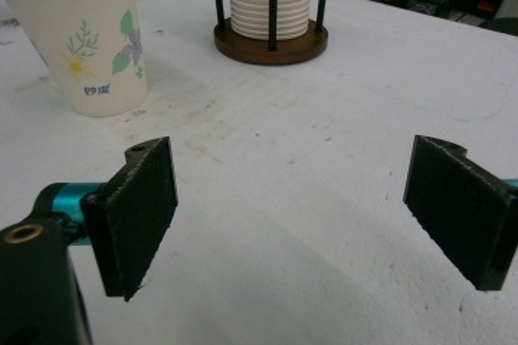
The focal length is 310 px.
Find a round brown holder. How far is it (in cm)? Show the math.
Position in the image: (246, 49)
Opposite edges: (214, 41), (325, 43)
Apparent size = √((325 - 214)² + (43 - 41)²) = 111 px
Actual size ≈ 9.8 cm
Depth = focal length × actual size / apparent size = 310 × 9.8 / 111 = 27.4 cm
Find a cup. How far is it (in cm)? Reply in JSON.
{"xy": [82, 32], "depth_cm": 16.8}
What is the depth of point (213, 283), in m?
0.125
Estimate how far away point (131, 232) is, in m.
0.076
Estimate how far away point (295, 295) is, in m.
0.122
